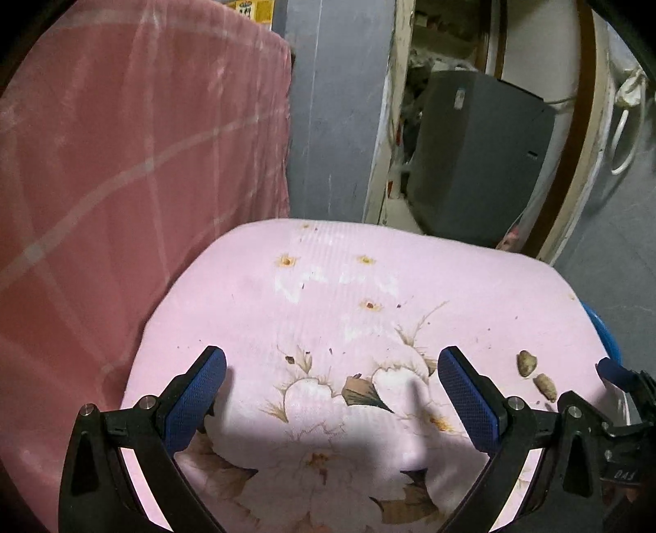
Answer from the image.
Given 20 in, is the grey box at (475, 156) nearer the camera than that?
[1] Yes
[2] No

2

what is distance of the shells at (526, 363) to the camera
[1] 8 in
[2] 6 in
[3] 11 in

2

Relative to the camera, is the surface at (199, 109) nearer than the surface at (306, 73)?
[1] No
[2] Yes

2

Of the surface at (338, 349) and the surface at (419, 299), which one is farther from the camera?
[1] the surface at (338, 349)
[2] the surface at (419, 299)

2

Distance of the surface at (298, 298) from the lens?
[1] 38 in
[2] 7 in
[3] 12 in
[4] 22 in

2

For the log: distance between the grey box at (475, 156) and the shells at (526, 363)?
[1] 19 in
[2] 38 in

2

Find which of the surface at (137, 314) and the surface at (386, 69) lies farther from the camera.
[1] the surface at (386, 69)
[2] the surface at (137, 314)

1

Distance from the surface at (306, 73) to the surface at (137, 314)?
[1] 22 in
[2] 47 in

1

